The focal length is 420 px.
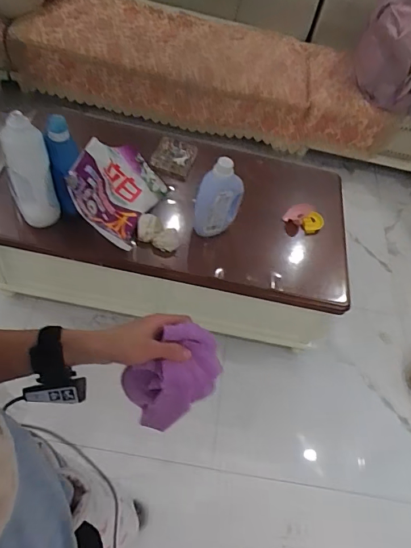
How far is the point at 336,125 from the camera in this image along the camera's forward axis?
2107mm

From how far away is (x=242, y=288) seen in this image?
138.0 centimetres

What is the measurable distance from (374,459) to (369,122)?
4.968 ft

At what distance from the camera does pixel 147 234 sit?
53.97 inches

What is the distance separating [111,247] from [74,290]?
33.3 cm

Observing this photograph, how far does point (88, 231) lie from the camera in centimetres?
131.9

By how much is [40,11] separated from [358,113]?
1674 mm

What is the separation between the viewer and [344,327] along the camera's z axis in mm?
1831

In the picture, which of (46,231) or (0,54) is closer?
(46,231)

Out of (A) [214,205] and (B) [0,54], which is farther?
(B) [0,54]

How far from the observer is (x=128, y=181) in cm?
141.3

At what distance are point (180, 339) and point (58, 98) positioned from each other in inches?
83.42

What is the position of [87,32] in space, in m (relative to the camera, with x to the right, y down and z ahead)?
(-0.613, -1.255, 2.192)

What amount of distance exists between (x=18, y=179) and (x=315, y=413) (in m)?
1.306

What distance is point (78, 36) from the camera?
2.145 metres

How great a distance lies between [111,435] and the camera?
145.1 centimetres

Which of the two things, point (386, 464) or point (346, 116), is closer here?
point (386, 464)

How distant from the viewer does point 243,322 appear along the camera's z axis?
5.052ft

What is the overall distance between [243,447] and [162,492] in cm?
31.4

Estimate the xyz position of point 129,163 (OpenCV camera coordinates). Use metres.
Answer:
(-0.258, -0.377, 1.439)

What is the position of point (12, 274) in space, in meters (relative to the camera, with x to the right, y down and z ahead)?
(-0.704, 0.001, 1.545)

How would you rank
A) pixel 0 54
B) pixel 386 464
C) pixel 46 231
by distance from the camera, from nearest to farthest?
pixel 46 231, pixel 386 464, pixel 0 54

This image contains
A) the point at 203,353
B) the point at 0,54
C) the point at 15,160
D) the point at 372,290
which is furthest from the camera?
the point at 0,54
